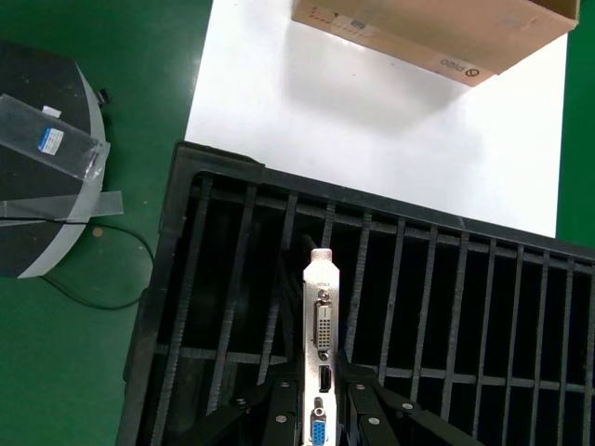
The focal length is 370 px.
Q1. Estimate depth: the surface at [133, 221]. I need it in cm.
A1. 108.3cm

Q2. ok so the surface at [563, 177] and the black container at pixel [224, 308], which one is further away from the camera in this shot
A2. The surface at [563, 177]

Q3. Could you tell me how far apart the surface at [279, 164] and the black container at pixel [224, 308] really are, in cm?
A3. 21.7cm

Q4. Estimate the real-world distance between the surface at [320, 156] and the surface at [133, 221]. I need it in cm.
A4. 79.3cm

